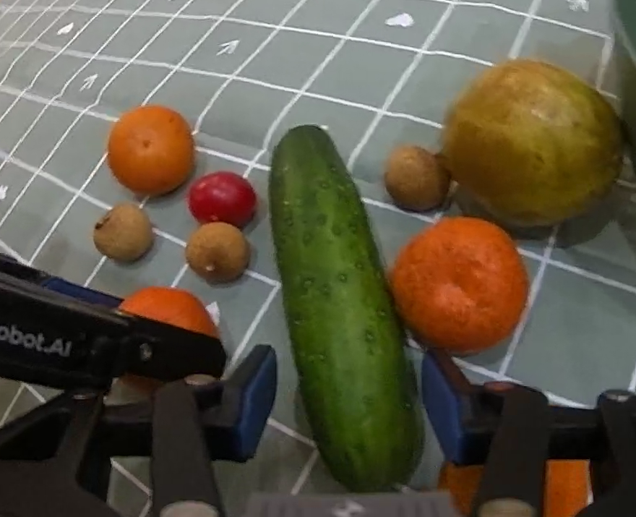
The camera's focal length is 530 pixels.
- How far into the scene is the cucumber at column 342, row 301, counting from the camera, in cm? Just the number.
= 17.7
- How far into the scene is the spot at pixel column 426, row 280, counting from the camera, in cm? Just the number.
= 17.3
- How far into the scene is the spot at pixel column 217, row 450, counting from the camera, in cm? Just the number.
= 9.9
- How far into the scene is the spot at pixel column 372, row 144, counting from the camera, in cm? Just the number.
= 25.1
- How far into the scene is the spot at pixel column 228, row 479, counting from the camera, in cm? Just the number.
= 19.3
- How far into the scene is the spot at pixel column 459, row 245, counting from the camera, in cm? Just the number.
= 17.1
